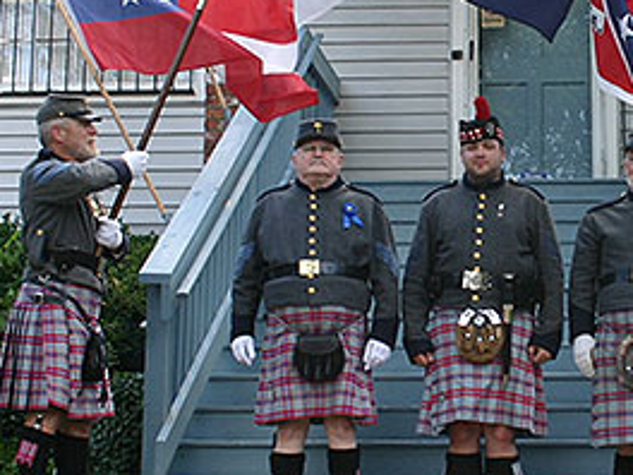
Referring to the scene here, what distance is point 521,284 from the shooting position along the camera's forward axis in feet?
21.5

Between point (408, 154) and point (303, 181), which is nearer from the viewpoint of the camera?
point (303, 181)

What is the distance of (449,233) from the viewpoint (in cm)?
666

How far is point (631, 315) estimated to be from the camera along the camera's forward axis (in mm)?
6446

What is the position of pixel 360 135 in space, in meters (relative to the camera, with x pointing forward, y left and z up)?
(11.35, -0.32, 0.73)

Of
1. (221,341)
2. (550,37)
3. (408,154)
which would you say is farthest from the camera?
(408,154)

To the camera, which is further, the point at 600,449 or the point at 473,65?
the point at 473,65

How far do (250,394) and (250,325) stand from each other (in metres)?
0.98

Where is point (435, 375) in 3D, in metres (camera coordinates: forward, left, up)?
(6.51, -0.49, -0.56)

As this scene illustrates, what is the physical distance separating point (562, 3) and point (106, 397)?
8.25 feet

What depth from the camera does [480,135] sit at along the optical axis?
21.9 ft

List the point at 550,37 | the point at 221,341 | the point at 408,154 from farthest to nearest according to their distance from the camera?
the point at 408,154
the point at 221,341
the point at 550,37

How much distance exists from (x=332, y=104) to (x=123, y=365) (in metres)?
2.83

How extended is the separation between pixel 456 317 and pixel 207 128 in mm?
3983

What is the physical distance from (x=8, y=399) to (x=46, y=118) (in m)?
1.18

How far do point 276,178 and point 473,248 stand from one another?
2.63 m

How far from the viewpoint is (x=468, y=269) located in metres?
6.57

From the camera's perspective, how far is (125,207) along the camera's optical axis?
11775mm

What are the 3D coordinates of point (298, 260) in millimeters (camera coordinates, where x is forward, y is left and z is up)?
(6642, 73, -94)

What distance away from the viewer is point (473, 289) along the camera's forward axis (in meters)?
6.55

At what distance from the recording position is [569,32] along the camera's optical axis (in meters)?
11.4

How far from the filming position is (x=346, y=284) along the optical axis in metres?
6.61
